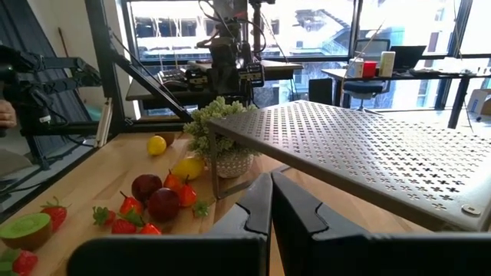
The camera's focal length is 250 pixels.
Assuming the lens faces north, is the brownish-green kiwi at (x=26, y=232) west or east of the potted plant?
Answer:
west
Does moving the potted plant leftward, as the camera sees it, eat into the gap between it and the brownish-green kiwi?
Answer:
yes
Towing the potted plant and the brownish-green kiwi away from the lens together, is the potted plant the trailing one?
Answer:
no
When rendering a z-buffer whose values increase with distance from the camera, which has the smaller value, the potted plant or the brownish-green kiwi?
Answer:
the brownish-green kiwi
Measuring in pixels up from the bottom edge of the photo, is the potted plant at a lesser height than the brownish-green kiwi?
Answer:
no
